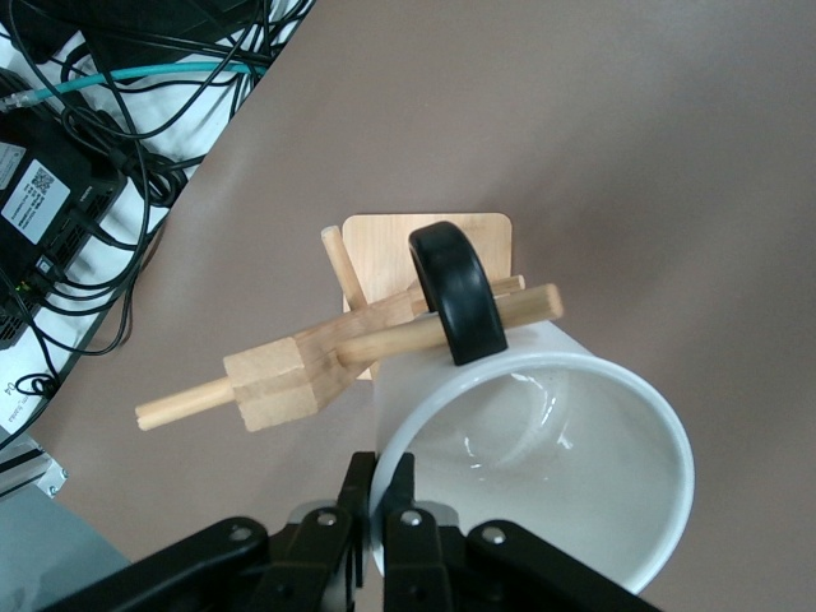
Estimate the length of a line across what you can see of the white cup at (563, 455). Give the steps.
Real span ≈ 9.6 cm
Opposite edges: (379, 438), (693, 467)
Span in pixels = sqrt((693 - 379)^2 + (467 - 438)^2) = 315 px
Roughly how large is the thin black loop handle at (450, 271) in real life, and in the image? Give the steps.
Real span ≈ 4.4 cm
Opposite edges: (435, 223), (479, 358)
Span in pixels = sqrt((479 - 435)^2 + (358 - 223)^2) = 142 px
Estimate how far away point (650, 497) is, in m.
0.165
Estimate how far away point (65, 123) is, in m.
0.498
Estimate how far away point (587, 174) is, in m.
0.448
